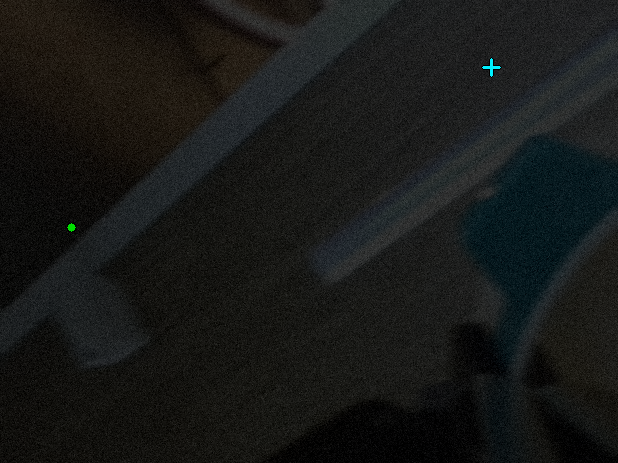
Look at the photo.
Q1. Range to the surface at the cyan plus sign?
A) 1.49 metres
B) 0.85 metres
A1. A) 1.49 metres

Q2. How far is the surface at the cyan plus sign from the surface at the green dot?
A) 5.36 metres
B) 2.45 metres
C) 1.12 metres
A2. B) 2.45 metres

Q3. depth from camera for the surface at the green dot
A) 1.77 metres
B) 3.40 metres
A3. B) 3.40 metres

